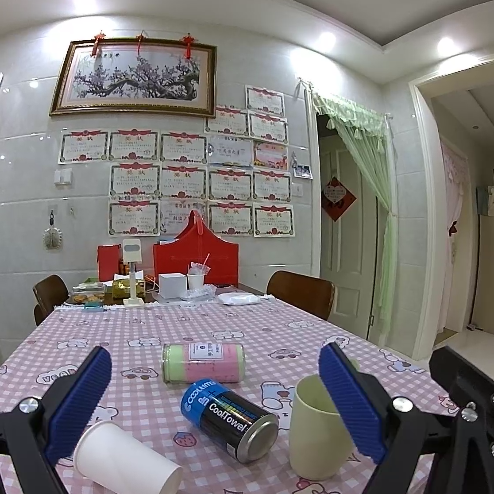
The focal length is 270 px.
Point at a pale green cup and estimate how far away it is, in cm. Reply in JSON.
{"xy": [321, 444], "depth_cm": 20.1}
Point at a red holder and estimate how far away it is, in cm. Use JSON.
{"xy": [195, 241], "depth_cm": 129.3}
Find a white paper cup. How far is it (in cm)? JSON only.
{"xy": [109, 456], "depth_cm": 19.1}
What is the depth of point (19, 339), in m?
1.28
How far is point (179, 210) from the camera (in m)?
1.47
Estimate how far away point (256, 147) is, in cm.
155.4
